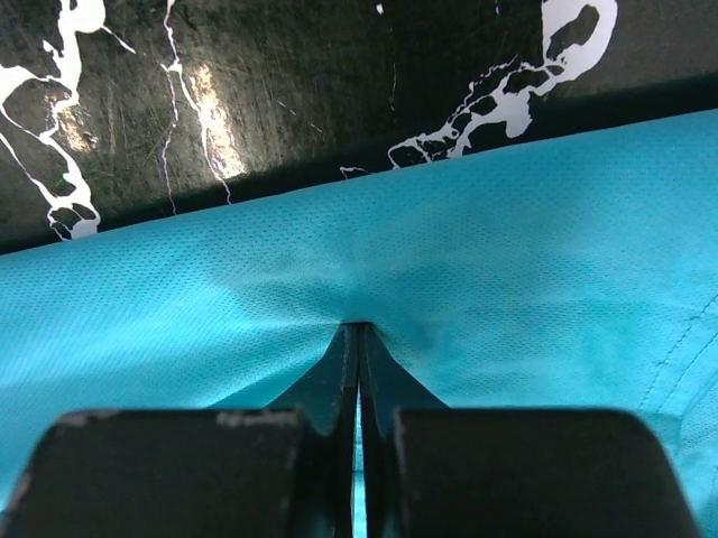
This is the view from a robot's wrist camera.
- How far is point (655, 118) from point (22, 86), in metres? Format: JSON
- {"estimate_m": 0.152}
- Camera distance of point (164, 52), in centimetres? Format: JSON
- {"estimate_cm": 9.9}
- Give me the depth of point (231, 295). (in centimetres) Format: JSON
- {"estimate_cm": 13.1}
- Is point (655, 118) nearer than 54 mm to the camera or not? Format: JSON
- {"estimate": false}
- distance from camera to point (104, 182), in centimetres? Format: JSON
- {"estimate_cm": 12.1}
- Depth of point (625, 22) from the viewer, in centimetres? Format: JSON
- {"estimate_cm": 9.1}
